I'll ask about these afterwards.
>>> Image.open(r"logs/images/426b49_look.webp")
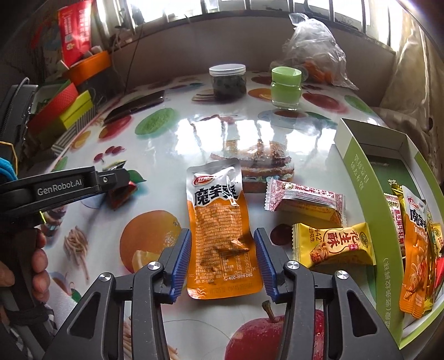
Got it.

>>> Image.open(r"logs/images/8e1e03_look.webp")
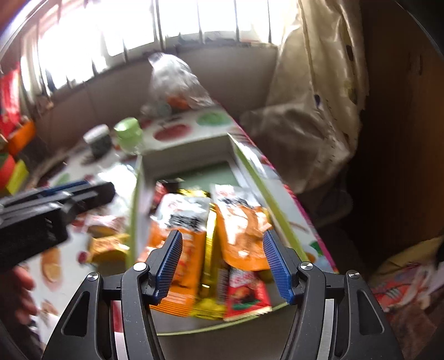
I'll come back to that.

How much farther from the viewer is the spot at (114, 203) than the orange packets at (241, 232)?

83mm more distance.

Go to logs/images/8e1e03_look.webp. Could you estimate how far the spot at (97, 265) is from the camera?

Around 153mm.

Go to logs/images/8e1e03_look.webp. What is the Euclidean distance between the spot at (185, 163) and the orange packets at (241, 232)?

About 165mm.

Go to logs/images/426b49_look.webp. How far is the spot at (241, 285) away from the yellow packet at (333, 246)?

About 68mm, straight-line.

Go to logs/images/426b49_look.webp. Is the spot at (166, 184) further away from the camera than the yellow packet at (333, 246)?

yes

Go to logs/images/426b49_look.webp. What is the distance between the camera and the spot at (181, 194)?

161mm from the camera.

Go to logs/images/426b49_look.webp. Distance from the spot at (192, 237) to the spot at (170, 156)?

115mm

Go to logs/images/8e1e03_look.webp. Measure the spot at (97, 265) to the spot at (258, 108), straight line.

About 705mm.

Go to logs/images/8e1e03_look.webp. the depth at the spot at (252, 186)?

Approximately 208mm.

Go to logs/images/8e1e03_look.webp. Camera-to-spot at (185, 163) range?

About 267mm from the camera.

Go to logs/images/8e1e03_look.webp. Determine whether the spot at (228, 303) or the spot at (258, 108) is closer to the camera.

The spot at (228, 303) is nearer the lens.

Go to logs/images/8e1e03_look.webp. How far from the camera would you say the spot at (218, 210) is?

It's about 168mm away.

